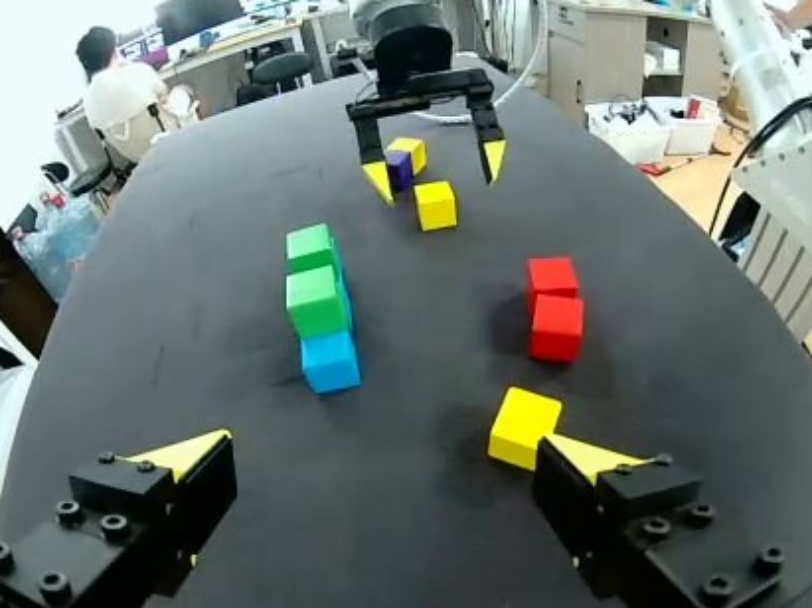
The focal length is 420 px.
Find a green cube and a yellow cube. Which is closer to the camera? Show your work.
Green cube: pixel (313, 293), depth ≈ 24.3 cm
Yellow cube: pixel (528, 417), depth ≈ 19.7 cm
Compare the depths: 19.7 < 24.3
Closer to the camera: yellow cube
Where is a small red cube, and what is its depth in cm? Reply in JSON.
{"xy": [558, 316], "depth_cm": 23.8}
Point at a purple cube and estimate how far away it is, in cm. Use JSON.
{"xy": [400, 160], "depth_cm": 40.1}
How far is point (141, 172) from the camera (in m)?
0.626
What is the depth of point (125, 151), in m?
1.763
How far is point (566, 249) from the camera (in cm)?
31.9
